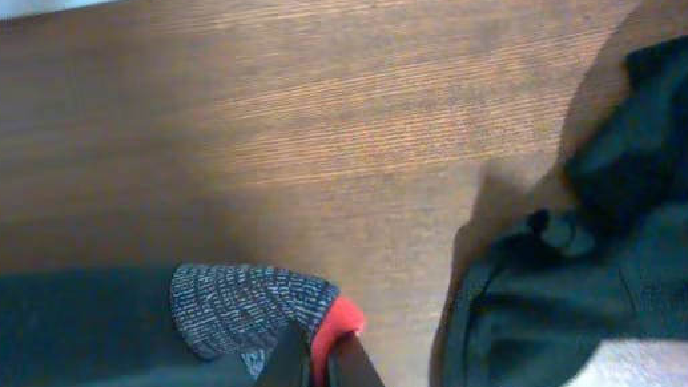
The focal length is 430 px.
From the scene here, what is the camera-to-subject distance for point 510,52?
280 millimetres

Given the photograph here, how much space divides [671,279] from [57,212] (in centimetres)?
37.1

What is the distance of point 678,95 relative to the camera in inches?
9.46

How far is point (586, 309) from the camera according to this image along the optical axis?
0.236 metres

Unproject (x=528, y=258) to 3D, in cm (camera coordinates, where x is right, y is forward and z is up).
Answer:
(10.3, 24.7, -3.6)

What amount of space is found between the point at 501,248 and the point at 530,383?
0.078m

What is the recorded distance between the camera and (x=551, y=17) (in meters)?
0.281

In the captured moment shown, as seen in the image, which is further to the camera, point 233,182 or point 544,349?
point 233,182

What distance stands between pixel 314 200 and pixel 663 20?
0.244 metres

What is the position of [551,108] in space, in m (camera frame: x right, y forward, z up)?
(0.129, 0.277, 0.053)

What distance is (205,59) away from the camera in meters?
0.289

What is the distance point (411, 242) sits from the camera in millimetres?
275

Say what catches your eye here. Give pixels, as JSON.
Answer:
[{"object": "grey waistband", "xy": [249, 307]}]

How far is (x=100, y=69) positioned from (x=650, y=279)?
35.8 centimetres

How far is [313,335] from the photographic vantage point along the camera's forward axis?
8.4 cm

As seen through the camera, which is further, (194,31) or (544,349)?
(194,31)

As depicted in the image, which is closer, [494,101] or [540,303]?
[540,303]

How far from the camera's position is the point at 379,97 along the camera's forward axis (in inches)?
11.11
